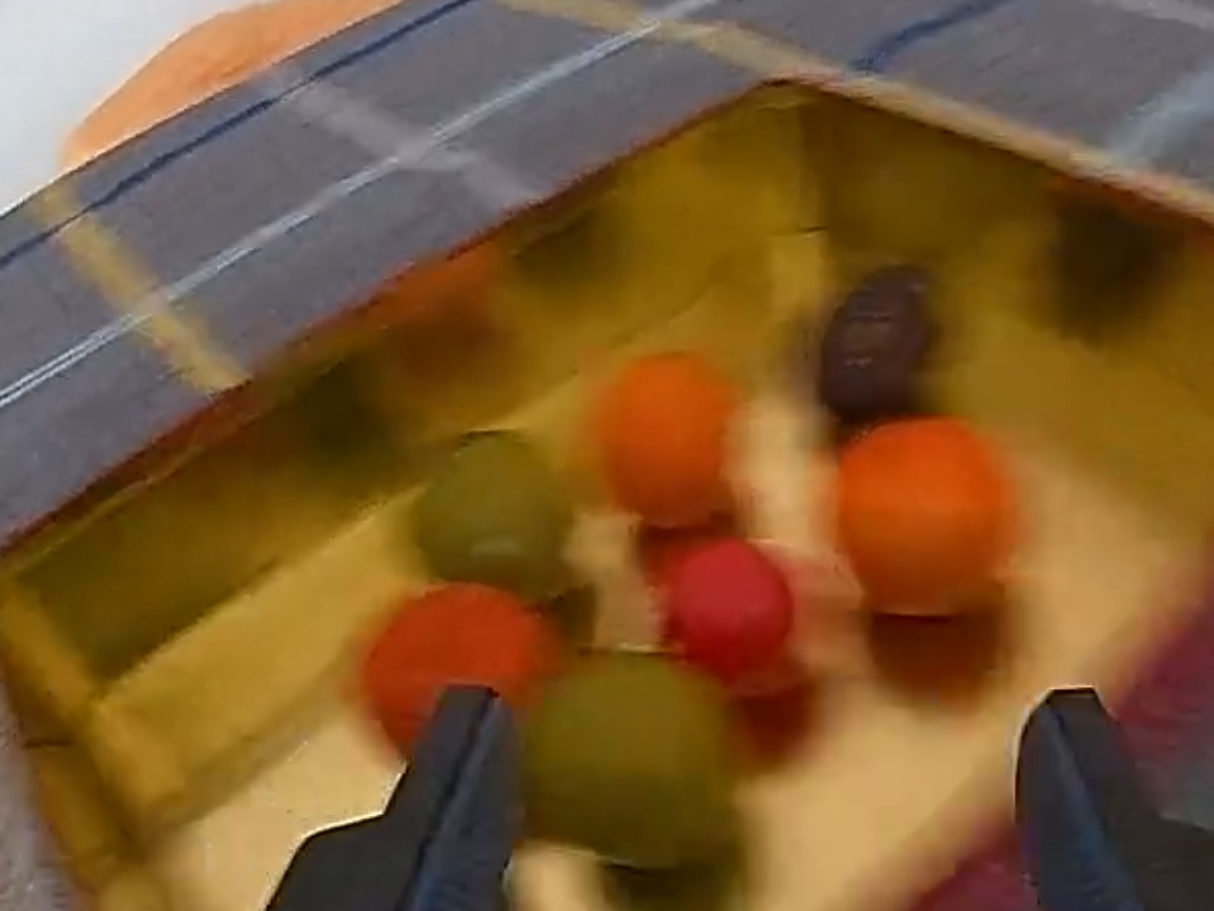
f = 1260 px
The distance from the camera to the red fruit at (724, 598) is 218 mm.
The distance of the red fruit at (724, 598) from the orange-red fruit at (462, 635) is about 47 mm.
The span of the red fruit at (724, 598) from edge to edge is 23 mm.
